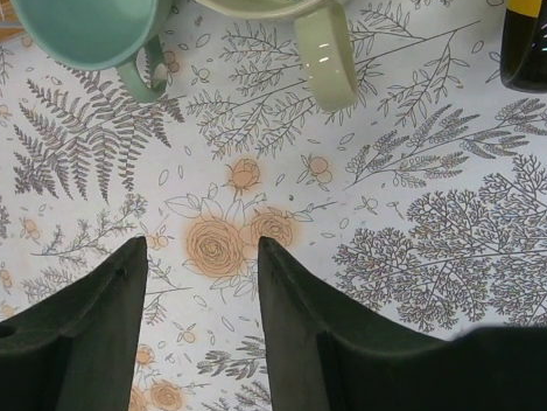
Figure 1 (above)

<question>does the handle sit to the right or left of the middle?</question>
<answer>Right.</answer>
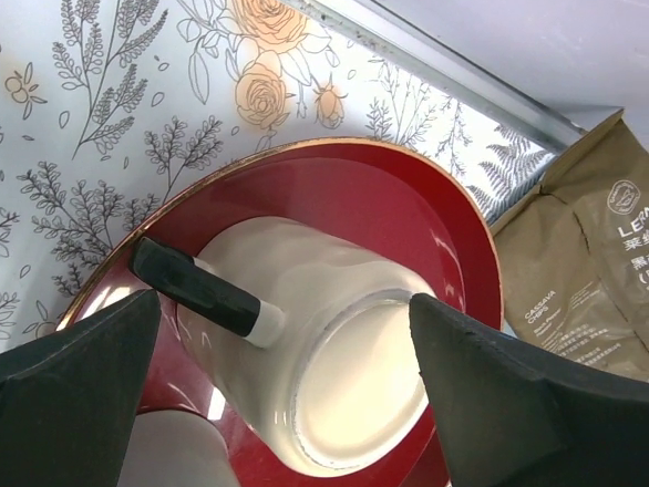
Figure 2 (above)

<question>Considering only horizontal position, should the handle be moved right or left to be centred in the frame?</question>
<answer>Right.</answer>
